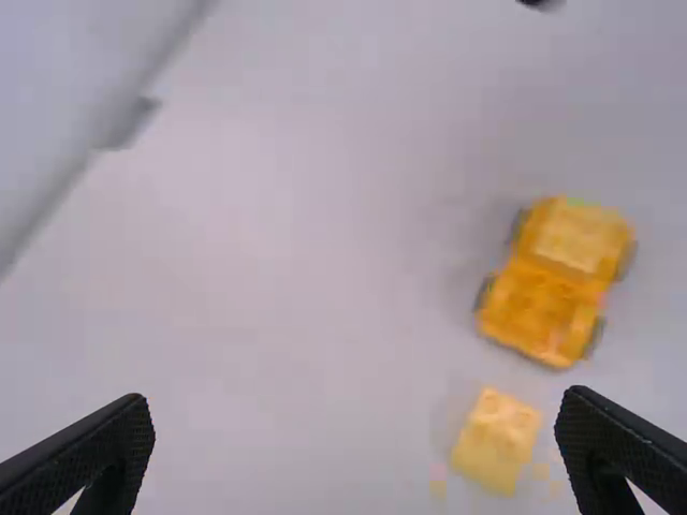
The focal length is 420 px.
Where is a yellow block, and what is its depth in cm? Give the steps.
Position in the image: (497, 441)
Edge pixels: (478, 480), (518, 401)
Apparent size = sqrt((518 - 478)**2 + (480 - 401)**2) = 89 px
Physical size ~ 4.5 cm
Depth = focal length * physical size / apparent size = 420 * 4.5 / 89 = 21.2 cm
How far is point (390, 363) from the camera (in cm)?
26.2
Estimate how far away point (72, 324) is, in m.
0.34
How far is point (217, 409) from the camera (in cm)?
27.9
